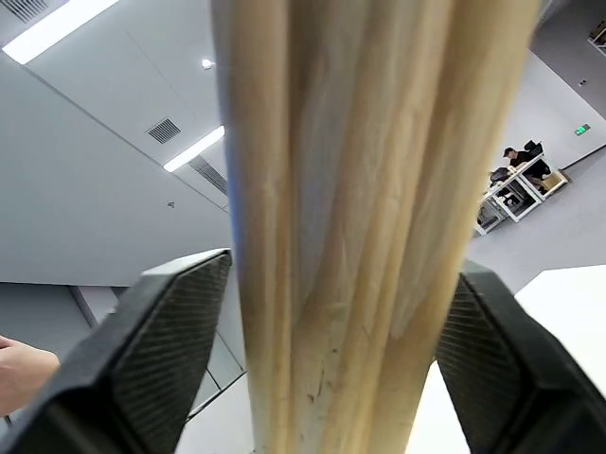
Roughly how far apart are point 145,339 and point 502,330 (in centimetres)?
7.2

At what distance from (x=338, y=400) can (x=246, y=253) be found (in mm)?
48

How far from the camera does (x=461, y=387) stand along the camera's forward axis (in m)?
0.074

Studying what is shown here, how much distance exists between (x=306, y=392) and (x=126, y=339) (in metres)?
0.048

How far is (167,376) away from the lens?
6.7 centimetres

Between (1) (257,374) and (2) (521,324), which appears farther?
(1) (257,374)

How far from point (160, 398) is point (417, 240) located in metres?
0.066

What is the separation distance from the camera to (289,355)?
78 mm

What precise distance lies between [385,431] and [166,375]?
2.51 inches

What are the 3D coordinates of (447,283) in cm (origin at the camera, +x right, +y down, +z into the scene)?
(3.0, 0.9, 6.4)

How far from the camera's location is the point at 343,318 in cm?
6.9

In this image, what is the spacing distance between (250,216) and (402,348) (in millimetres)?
49

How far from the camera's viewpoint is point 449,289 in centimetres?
6.5

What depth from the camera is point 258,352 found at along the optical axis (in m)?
0.078

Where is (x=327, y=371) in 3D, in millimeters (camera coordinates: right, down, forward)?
(4, 34, 76)

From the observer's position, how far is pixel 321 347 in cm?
7.4

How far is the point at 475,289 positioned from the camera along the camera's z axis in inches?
2.63

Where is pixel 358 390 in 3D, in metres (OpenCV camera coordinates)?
(0.012, 0.040, 0.077)

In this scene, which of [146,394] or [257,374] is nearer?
[146,394]

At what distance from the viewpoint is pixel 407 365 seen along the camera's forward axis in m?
0.074
